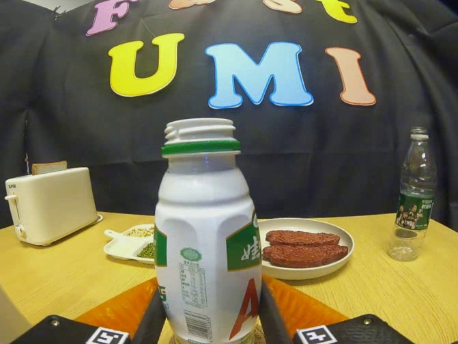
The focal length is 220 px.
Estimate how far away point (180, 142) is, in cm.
9.8
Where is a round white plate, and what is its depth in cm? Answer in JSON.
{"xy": [276, 224], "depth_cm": 39.4}
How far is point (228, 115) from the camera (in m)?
0.71
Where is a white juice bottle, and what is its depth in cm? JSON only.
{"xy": [209, 252], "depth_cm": 9.4}
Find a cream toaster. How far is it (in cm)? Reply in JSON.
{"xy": [51, 200], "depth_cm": 42.6}
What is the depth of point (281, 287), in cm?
12.1
